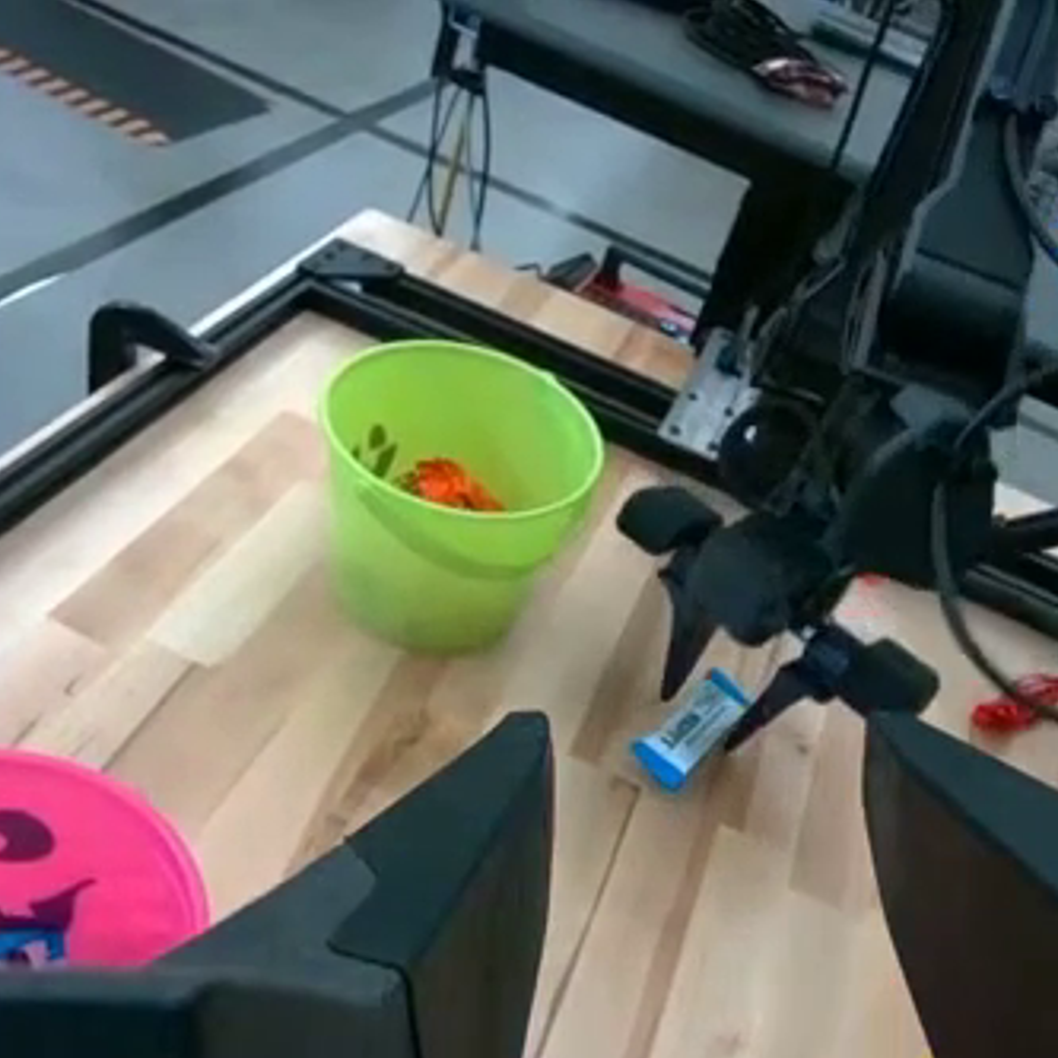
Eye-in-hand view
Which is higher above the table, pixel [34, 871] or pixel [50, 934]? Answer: pixel [34, 871]
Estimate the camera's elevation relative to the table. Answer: ~17.1 in
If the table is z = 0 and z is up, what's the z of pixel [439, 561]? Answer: ~3.1 in
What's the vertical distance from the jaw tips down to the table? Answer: ~13.8 in
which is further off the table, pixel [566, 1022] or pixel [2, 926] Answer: pixel [2, 926]
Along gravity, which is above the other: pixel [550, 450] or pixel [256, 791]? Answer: pixel [550, 450]
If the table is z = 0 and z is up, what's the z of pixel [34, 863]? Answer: ~2.6 in
